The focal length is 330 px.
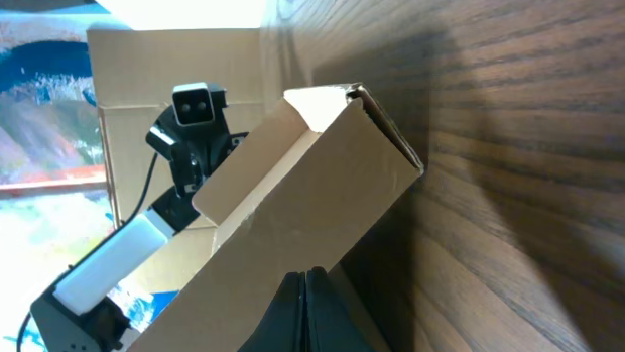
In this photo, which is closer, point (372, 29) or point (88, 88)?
point (372, 29)

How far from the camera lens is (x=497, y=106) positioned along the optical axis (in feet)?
0.268

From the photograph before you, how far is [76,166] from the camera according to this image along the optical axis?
94.7 centimetres

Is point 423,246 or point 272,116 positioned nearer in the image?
point 423,246

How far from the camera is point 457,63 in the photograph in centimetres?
9.5

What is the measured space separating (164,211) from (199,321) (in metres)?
0.372

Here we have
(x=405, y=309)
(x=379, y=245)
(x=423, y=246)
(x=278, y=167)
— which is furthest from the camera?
(x=278, y=167)

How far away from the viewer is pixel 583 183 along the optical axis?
2.47 inches

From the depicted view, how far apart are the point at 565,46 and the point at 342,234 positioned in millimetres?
82

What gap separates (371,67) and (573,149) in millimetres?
106

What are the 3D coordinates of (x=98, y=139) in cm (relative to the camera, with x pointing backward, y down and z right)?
(-94.2, -10.7, -63.1)

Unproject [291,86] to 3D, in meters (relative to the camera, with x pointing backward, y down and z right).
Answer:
(-0.404, -0.111, -0.026)

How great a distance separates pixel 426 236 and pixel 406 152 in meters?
0.032

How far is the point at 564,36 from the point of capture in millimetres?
63

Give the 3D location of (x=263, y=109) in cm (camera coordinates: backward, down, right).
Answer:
(-100.1, -20.4, -15.1)

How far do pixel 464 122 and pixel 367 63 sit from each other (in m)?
0.079

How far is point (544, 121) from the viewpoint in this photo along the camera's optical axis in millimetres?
69

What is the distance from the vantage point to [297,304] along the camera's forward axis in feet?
0.234

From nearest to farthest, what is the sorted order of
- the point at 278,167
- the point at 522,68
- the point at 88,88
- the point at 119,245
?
the point at 522,68, the point at 278,167, the point at 119,245, the point at 88,88

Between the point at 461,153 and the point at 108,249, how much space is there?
19.48 inches

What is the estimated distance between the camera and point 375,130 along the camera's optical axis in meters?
0.114

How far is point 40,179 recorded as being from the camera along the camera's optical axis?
0.938 m

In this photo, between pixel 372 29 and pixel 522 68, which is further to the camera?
pixel 372 29
